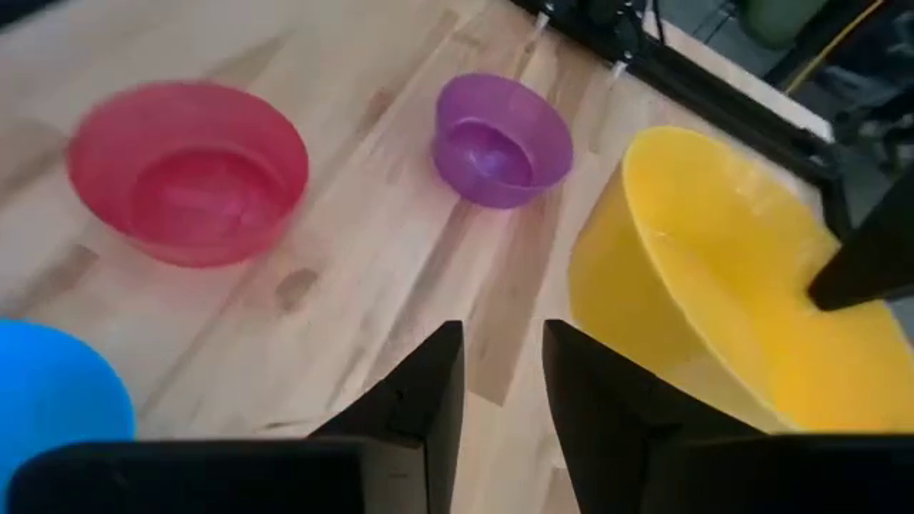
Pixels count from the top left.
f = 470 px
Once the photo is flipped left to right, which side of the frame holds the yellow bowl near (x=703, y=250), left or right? Left
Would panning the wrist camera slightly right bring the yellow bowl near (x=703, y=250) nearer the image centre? Yes
